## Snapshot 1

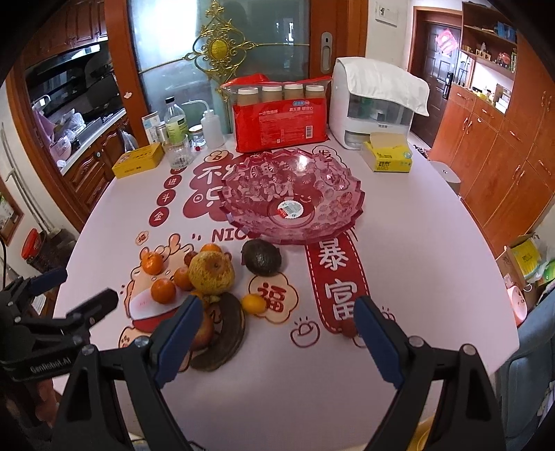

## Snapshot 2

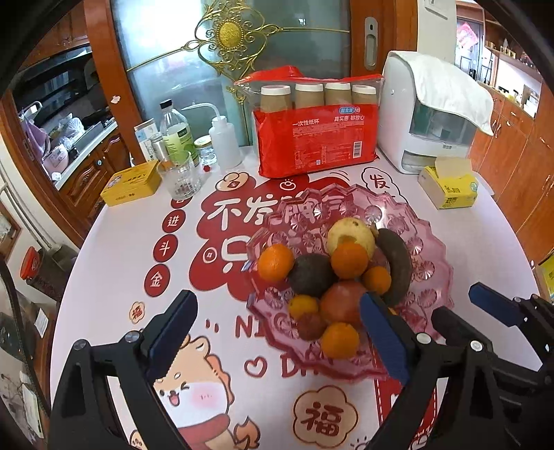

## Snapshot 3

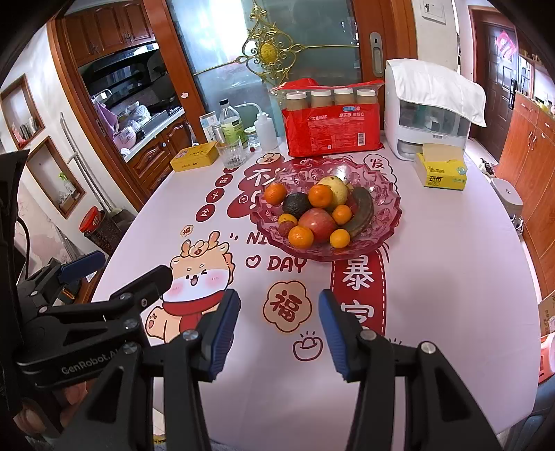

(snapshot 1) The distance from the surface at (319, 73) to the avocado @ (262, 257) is 0.660 metres.
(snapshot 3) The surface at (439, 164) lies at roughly 0.400 metres from the camera.
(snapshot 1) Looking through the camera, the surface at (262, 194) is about 0.468 metres away.
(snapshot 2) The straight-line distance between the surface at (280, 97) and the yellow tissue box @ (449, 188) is 0.389 metres.
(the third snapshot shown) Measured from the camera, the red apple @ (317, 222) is 0.356 metres away.
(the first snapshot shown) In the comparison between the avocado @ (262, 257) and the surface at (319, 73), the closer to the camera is the avocado @ (262, 257).
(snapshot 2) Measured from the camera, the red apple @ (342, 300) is 0.219 metres away.
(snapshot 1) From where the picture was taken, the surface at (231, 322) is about 0.280 metres away.
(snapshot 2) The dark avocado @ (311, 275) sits 0.242 metres from the camera.
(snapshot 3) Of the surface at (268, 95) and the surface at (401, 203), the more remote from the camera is the surface at (268, 95).
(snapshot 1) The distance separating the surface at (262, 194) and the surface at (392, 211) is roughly 0.306 metres.
